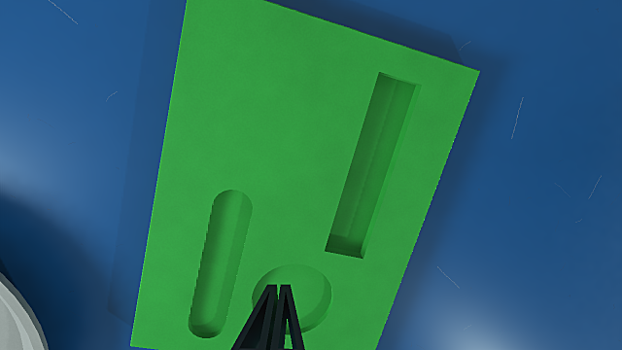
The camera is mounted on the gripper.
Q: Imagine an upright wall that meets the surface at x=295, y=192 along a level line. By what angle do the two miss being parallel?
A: 90 deg
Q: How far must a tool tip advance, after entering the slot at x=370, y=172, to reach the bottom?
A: 0.007m
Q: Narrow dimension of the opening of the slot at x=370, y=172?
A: 0.022m
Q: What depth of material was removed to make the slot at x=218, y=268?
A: 0.004m
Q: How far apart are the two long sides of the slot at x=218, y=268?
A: 0.020m
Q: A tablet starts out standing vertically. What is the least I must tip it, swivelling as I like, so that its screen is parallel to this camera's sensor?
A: 74 deg
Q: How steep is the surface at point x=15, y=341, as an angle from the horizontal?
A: 0 deg
